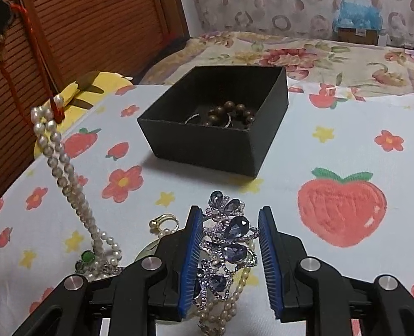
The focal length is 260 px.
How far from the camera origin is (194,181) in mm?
264

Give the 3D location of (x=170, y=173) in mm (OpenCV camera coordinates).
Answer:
(-39, 7, 281)

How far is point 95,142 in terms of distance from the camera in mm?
374

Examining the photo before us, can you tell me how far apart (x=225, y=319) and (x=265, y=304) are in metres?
0.029

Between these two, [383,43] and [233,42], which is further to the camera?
[383,43]

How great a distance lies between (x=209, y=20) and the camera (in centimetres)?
209.1

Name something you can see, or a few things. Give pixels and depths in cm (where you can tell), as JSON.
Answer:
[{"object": "gold ring", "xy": [164, 222]}, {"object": "brown bead bracelet", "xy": [231, 114]}, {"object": "black box", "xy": [206, 144], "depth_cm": 24.3}, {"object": "purple jewelled brooch", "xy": [227, 246]}, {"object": "pearls", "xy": [63, 174]}]

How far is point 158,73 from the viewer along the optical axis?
108.4cm

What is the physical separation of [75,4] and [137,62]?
0.450 metres

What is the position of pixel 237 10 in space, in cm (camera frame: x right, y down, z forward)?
(23.7, -134.4, 190.9)

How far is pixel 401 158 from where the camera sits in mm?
207

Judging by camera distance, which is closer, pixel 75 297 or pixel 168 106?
pixel 75 297

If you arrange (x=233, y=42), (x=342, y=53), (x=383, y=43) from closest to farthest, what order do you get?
(x=342, y=53) < (x=233, y=42) < (x=383, y=43)

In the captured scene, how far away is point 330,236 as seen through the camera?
181 mm

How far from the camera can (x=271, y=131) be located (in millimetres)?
260

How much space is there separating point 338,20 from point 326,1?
18.2 centimetres

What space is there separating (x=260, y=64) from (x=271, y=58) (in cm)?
7.6

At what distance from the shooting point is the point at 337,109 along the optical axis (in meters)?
0.287
